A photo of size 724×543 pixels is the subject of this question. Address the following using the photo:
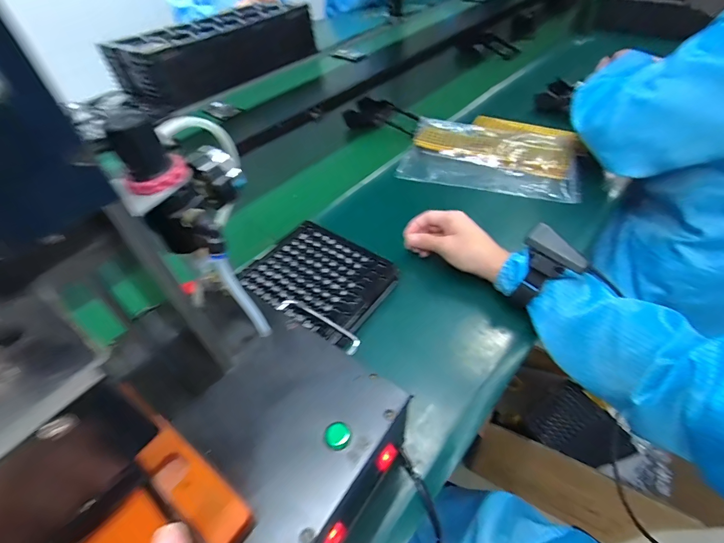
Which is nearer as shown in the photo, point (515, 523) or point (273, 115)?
point (515, 523)

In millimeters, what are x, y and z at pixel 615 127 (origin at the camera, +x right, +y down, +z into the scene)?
(375, -213, 539)

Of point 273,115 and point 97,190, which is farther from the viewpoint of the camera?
point 273,115

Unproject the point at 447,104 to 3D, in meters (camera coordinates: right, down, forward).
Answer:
(0.302, -0.594, 1.295)

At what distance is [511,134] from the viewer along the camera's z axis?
27.84 inches

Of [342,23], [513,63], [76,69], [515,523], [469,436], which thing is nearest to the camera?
[469,436]

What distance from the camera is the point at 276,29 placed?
1091mm

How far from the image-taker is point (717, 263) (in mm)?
617

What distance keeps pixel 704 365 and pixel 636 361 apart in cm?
5.1

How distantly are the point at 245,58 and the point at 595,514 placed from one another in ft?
4.856

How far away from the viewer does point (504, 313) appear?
1.464 ft

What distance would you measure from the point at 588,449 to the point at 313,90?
131.6cm

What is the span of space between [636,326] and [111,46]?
1.351 meters

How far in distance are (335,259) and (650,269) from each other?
23.38 inches

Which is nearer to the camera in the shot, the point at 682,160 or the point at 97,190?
the point at 97,190

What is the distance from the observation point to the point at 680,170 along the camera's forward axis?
586mm

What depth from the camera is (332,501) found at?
22.4cm

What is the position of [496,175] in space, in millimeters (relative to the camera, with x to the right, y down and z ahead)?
(235, -168, 639)

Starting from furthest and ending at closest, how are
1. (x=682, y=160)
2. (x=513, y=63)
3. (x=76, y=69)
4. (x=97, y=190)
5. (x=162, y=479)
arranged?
(x=76, y=69) > (x=513, y=63) > (x=682, y=160) > (x=162, y=479) > (x=97, y=190)

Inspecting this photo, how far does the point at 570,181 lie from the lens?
0.593 m

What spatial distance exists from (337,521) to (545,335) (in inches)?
11.22

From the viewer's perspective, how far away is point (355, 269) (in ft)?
1.524

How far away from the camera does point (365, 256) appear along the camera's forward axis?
0.478 m
